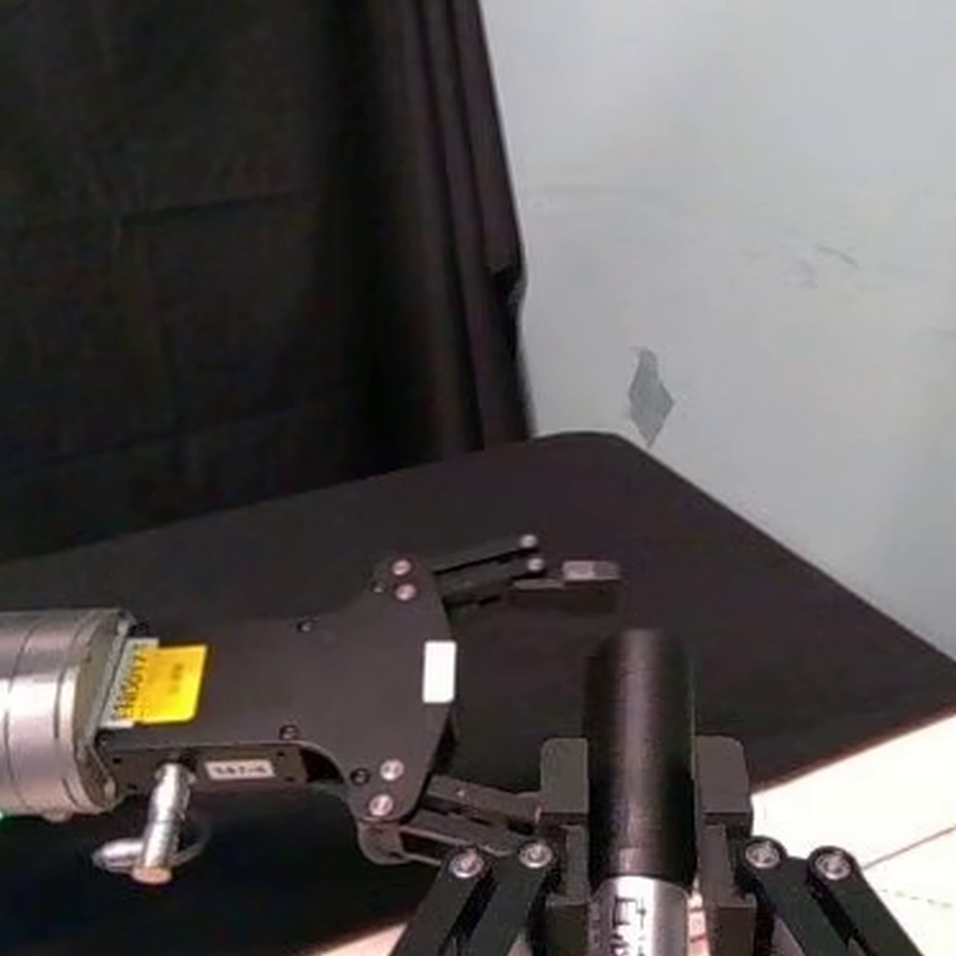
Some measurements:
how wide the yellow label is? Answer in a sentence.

For the yellow label, the width is 22 mm.

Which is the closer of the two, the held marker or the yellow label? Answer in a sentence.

Looking at the held marker and the yellow label, the camera sits closer to the held marker.

